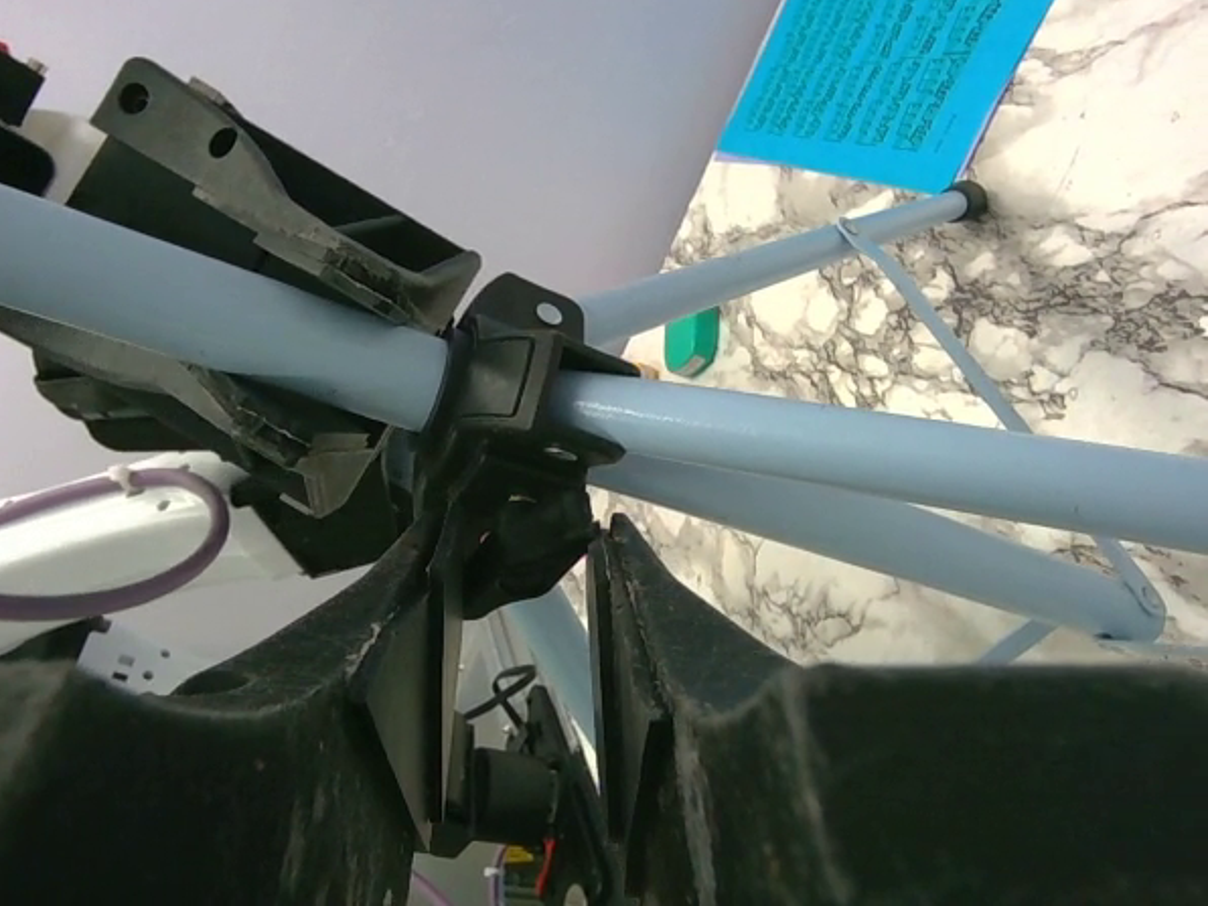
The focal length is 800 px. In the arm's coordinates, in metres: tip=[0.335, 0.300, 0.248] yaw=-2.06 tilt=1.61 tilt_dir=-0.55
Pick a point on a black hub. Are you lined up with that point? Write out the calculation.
Black hub: at (509, 369)
Spot straight below the gripper: (534, 529)
Offset right in the picture: about 0.019 m (measured parallel to the ground, though from here the point appears left of the landing spot)
Offset up in the picture: about 0.018 m
Picture right, in the arm's axes = (cos(yaw), sin(yaw)) = (cos(-2.06), sin(-2.06)) = (-0.470, -0.883)
Picture up, in the arm's axes = (-sin(yaw), cos(yaw)) = (0.883, -0.470)
Move = offset right * picture right + offset up * picture up = 0.019 * (-0.470, -0.883) + 0.018 * (0.883, -0.470) = (0.007, -0.025) m
Goal = tip + move = (0.335, 0.300) + (0.007, -0.025) = (0.342, 0.275) m
Distance to move = sqrt(0.007^2 + (-0.025)^2) = 0.026 m
Lined up (within 0.02 m)? 0.026 >= 0.02, so no
